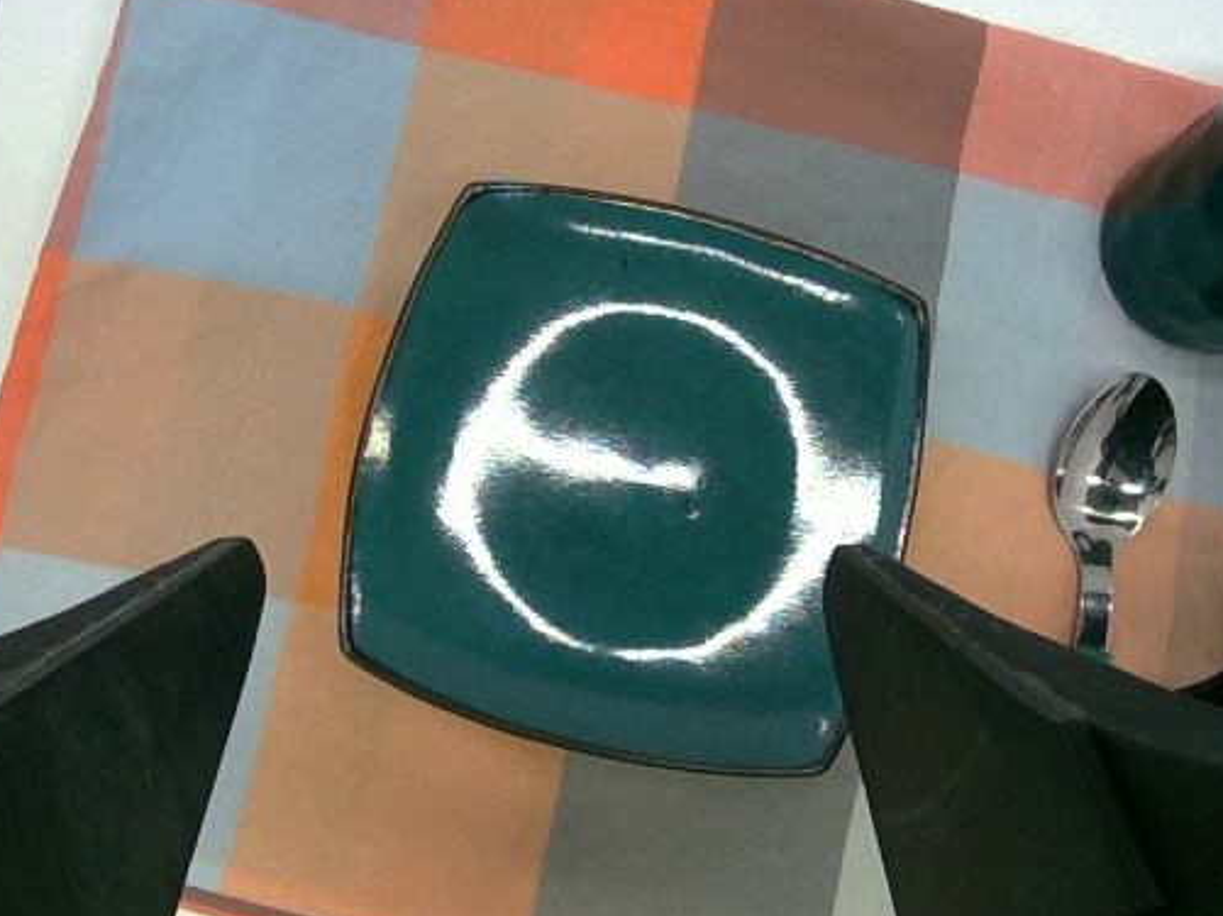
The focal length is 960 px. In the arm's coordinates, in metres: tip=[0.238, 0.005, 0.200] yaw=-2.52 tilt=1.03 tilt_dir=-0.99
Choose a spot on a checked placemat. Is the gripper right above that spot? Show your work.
Checked placemat: at (272, 169)
Where the gripper would land: (528, 580)
Gap right in the image ≈ -0.094 m
Gap up in the image ≈ 0.146 m
Image right, in the arm's axes = (cos(yaw), sin(yaw)) = (cos(-2.52), sin(-2.52)) = (-0.813, -0.582)
Image up, in the arm's axes = (-sin(yaw), cos(yaw)) = (0.582, -0.813)
Move = gap right × image right + gap up × image up = -0.094 × (-0.813, -0.582) + 0.146 × (0.582, -0.813) = (0.161, -0.064) m
Goal = tip + move = (0.238, 0.005) + (0.161, -0.064) = (0.399, -0.059) m
Length of the move = √(0.161² + (-0.064)²) = 0.173 m
Lined up (within 0.02 m)? 0.173 ≥ 0.02, so no
